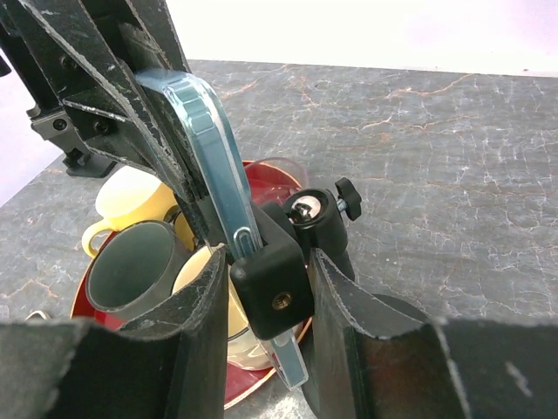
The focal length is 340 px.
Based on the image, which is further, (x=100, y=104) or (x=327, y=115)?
(x=327, y=115)

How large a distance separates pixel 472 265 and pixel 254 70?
521 millimetres

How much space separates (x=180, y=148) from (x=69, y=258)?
45.7 cm

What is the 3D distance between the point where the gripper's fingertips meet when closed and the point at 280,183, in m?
0.251

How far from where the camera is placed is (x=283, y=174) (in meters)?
0.386

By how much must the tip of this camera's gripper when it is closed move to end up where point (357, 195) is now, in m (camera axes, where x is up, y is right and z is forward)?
(0.028, 0.040, 0.014)

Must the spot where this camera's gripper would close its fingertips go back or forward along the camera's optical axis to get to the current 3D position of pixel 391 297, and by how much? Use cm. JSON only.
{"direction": "forward", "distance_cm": 14.4}

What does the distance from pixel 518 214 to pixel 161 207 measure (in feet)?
1.088

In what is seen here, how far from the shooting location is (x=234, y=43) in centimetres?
70.5

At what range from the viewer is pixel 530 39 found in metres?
0.402

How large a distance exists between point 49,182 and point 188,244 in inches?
18.65

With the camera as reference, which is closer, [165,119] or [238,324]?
[165,119]

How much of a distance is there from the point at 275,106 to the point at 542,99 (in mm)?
345

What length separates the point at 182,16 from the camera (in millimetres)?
737

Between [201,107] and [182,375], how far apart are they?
0.066 meters

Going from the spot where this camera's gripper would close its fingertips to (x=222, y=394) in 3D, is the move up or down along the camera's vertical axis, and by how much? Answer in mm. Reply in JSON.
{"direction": "down", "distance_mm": 37}

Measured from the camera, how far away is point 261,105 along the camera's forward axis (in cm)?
56.1

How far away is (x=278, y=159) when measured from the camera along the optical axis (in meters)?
0.435

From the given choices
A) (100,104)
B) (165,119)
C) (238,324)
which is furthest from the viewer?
(238,324)

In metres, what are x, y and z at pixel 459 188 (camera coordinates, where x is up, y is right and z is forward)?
(0.021, 0.182, 0.339)

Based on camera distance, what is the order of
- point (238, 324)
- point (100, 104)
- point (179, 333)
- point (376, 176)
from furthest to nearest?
point (376, 176)
point (238, 324)
point (100, 104)
point (179, 333)

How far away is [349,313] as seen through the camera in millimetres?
81

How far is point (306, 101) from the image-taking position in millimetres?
524

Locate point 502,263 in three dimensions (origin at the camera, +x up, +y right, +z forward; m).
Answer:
(-0.044, 0.188, 0.282)

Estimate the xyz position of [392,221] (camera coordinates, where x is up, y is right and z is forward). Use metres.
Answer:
(-0.011, 0.116, 0.343)

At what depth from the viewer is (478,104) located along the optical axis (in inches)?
15.72

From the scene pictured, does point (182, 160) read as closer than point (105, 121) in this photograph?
Yes
